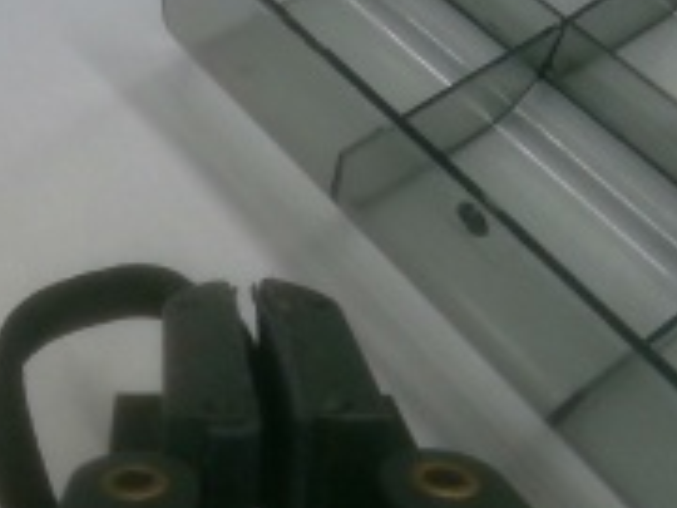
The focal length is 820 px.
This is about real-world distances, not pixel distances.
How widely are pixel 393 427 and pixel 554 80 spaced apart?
14.1 centimetres

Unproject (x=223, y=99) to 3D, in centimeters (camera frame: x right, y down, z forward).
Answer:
(-2.8, -3.7, 19.6)

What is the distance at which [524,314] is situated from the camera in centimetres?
14.5

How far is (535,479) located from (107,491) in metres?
0.109

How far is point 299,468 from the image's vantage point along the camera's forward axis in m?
0.076

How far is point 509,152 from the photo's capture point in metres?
0.193

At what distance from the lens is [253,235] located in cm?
17.7

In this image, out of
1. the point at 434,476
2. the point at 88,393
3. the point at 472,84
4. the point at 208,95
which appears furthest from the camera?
the point at 208,95

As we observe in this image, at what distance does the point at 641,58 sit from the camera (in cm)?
21.6

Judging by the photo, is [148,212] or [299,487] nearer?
[299,487]

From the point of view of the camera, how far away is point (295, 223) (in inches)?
7.09

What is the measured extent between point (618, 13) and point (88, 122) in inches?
4.76

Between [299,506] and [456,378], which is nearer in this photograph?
[299,506]

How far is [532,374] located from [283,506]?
8.9 centimetres

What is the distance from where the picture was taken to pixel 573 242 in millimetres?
183

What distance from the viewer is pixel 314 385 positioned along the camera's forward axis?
0.080 meters

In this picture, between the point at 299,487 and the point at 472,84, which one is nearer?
the point at 299,487

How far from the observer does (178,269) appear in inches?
6.69

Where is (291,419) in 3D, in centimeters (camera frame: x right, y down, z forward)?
(-0.5, 1.6, 7.7)

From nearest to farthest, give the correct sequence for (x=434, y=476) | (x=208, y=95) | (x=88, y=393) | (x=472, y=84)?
(x=434, y=476) < (x=88, y=393) < (x=472, y=84) < (x=208, y=95)

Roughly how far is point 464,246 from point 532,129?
2.34 inches

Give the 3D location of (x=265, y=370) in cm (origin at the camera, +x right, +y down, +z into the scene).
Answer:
(-0.8, 1.3, 9.1)

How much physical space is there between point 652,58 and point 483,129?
5.1cm
